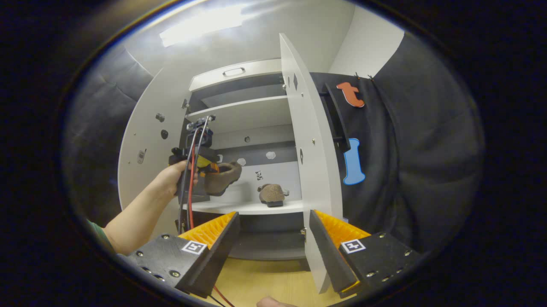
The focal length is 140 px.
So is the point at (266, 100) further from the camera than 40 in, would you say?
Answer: No.
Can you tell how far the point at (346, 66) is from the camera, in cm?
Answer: The point at (346, 66) lies at roughly 120.8 cm from the camera.
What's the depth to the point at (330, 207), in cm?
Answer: The distance from the camera to the point at (330, 207) is 13.2 cm.
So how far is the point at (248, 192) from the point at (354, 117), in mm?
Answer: Going straight from the point at (248, 192) to the point at (354, 117) covers 845 mm.
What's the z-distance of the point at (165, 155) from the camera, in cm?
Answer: The camera is separated from the point at (165, 155) by 38.5 cm.
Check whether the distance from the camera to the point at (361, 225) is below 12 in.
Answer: No.
